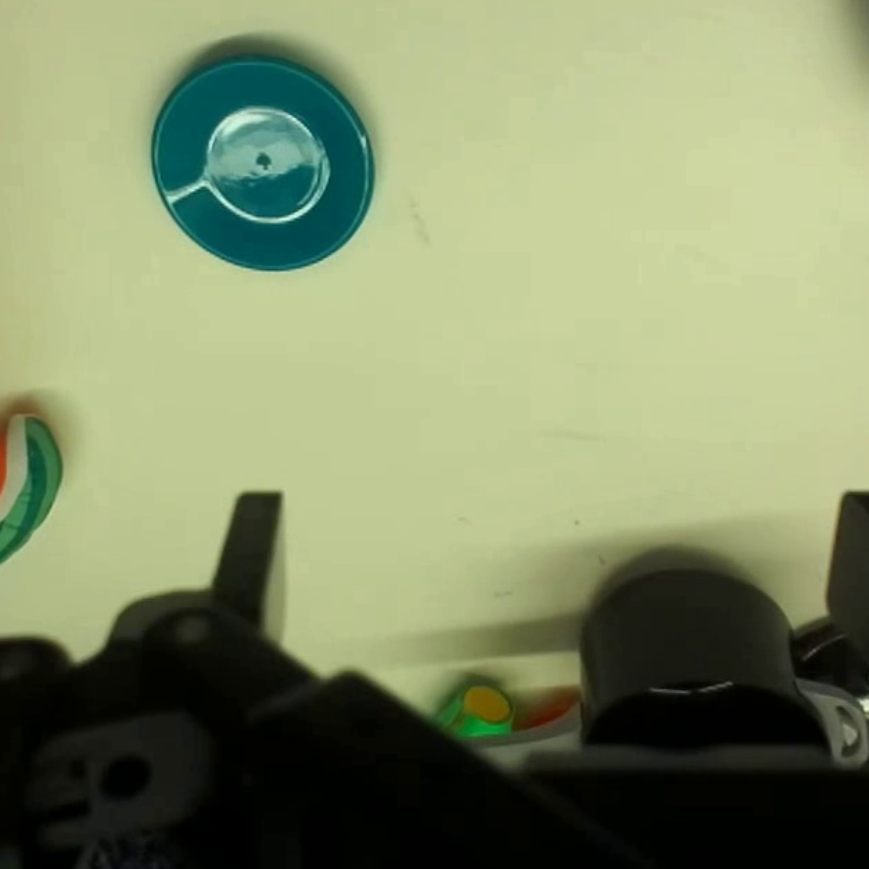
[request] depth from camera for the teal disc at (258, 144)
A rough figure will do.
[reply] around 45 centimetres
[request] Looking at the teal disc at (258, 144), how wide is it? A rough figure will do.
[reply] around 10 centimetres
